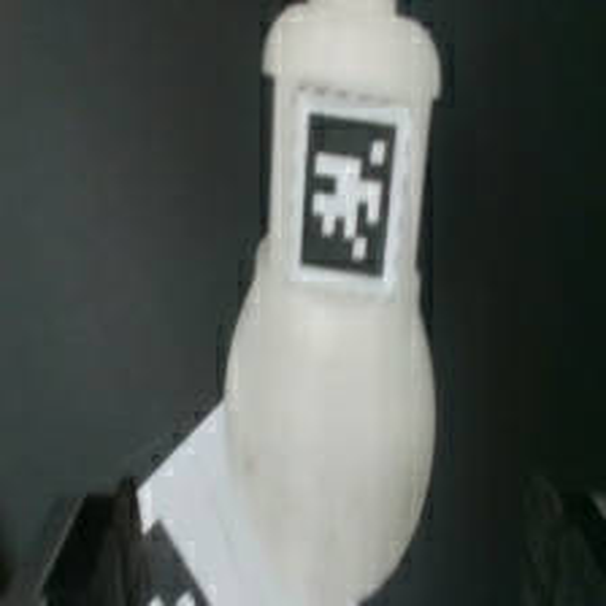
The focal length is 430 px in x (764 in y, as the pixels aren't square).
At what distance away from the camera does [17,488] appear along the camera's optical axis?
0.171m

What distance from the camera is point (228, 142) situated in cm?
13.9

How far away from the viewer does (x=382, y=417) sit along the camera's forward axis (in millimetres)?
102

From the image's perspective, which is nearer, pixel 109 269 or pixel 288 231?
pixel 288 231

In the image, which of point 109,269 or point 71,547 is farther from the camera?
point 109,269

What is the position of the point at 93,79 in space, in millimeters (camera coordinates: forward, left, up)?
(134, 67, 38)

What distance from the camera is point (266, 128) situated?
0.454ft

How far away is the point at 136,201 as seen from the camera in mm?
144

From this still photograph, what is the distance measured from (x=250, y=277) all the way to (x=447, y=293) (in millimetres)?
71

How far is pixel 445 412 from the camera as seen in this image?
0.547ft

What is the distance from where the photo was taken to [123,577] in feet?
0.253

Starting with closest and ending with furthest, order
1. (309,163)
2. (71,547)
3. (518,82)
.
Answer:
(71,547) < (309,163) < (518,82)

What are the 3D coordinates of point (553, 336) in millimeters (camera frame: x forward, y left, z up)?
(160, -91, -8)

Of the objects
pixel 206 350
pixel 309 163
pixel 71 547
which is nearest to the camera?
pixel 71 547

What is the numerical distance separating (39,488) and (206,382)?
0.243 feet

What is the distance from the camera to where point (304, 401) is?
10.1cm

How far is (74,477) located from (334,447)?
0.402 ft

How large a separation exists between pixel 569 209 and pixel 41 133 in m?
0.176

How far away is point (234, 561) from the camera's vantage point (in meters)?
0.182

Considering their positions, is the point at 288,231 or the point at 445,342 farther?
the point at 445,342

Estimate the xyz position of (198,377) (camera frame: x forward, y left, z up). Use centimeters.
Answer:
(16.0, 4.1, -1.7)

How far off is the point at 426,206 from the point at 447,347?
0.109ft

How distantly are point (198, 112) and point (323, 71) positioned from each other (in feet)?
0.186
